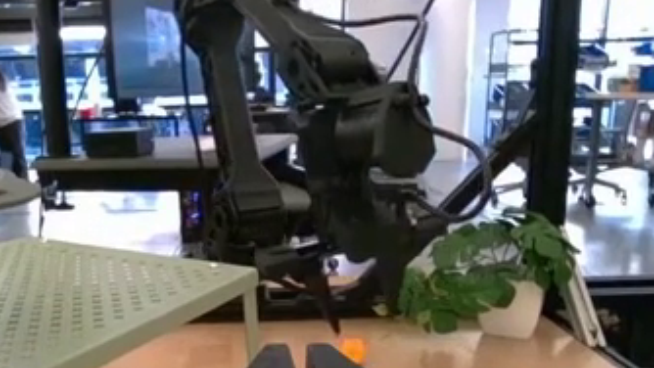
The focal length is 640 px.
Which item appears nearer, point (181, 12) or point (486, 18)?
point (181, 12)

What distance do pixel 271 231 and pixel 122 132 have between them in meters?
0.612

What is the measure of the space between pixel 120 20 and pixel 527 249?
0.805m

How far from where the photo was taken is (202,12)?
2.434 feet

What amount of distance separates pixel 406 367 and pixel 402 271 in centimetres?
12.5

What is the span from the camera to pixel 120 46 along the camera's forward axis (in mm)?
1126

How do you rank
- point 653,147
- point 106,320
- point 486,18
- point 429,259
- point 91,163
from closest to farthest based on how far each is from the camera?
point 106,320 < point 429,259 < point 91,163 < point 653,147 < point 486,18

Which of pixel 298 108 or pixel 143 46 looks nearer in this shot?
pixel 298 108

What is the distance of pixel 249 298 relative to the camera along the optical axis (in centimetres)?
42.3

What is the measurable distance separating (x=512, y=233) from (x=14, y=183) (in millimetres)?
564

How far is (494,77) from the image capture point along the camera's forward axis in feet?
17.647

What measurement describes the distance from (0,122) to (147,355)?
4.804 m

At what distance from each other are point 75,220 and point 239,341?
758 millimetres

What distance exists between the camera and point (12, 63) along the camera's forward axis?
4.954 metres

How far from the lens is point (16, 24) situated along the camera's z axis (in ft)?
16.541

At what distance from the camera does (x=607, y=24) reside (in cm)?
529.3

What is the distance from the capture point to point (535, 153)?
0.778 metres

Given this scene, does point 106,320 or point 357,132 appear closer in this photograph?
point 106,320

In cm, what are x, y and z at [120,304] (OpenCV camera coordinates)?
(-11.9, 6.9, 34.8)

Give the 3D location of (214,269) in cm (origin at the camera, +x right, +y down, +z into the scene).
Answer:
(-7.8, 5.8, 42.3)

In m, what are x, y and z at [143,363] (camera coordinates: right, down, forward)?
(-0.189, 0.184, 0.619)

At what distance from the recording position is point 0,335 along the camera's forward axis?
0.294 m

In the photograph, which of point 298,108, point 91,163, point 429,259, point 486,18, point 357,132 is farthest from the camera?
point 486,18
